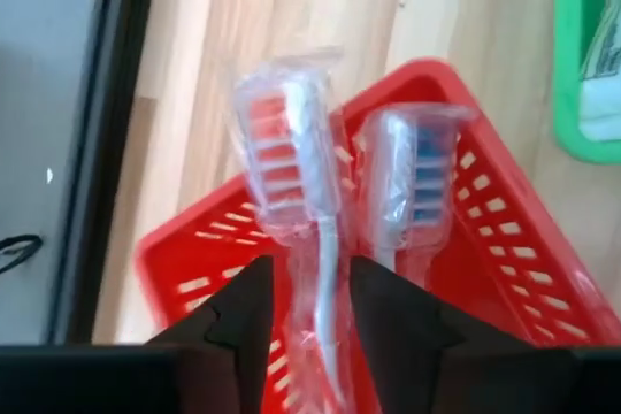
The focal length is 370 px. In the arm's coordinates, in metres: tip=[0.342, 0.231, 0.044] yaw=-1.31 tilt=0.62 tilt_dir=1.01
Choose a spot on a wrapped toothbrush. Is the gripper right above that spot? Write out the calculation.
Wrapped toothbrush: at (294, 173)
Going straight down, the gripper lands at: (314, 275)
Offset right in the image ≈ 0.004 m
Offset up in the image ≈ 0.027 m
Image right, in the arm's axes = (cos(yaw), sin(yaw)) = (cos(-1.31), sin(-1.31)) = (0.258, -0.966)
Image up, in the arm's axes = (-sin(yaw), cos(yaw)) = (0.966, 0.258)
Move = offset right × image right + offset up × image up = 0.004 × (0.258, -0.966) + 0.027 × (0.966, 0.258) = (0.027, 0.003) m
Goal = tip + move = (0.342, 0.231) + (0.027, 0.003) = (0.369, 0.234) m
Length of the move = √(0.027² + 0.003²) = 0.027 m
Lined up (within 0.02 m)? 0.027 ≥ 0.02, so no
